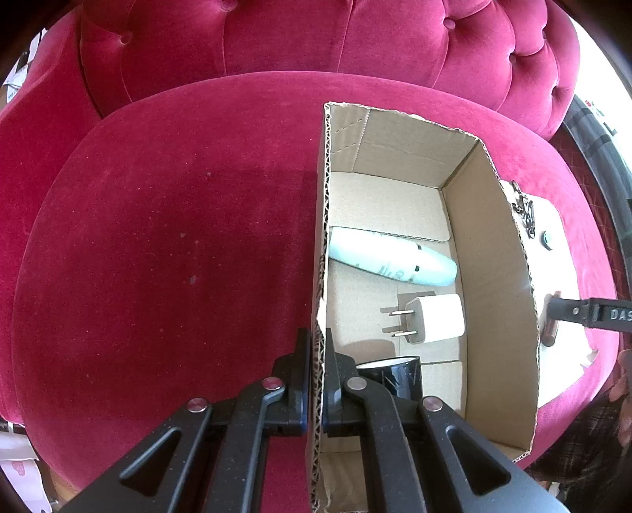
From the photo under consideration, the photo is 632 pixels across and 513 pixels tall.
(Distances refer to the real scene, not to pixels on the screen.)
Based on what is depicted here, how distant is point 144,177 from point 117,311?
0.412 feet

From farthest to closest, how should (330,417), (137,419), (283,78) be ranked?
(283,78)
(137,419)
(330,417)

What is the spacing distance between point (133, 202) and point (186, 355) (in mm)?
142

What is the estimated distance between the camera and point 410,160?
15.2 centimetres

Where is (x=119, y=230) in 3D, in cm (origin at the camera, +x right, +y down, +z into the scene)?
(-16.1, -3.6, 15.1)

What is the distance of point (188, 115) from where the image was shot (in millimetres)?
206

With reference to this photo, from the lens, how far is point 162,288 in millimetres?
138

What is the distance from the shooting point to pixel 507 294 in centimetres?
10.7

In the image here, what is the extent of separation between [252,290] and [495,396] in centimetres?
16.8

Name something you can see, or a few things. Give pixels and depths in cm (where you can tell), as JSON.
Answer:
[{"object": "white plug adapter", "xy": [432, 320], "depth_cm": 12.0}, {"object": "black roll", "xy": [395, 374], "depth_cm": 10.7}, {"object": "cardboard box", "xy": [321, 236]}, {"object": "red seat cushion", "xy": [166, 236], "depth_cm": 15.1}, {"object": "tufted backrest", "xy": [316, 35]}, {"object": "white bottle", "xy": [390, 259], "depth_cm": 13.4}]

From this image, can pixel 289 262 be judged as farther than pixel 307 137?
No

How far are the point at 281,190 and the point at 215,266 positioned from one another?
0.072 m

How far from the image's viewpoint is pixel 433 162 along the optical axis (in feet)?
0.493

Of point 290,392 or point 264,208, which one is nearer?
point 290,392

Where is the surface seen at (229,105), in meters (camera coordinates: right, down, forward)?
(-0.094, -0.188, 0.211)

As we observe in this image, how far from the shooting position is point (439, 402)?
6.1cm

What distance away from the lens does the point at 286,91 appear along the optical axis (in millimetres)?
225

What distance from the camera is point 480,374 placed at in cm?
12.1
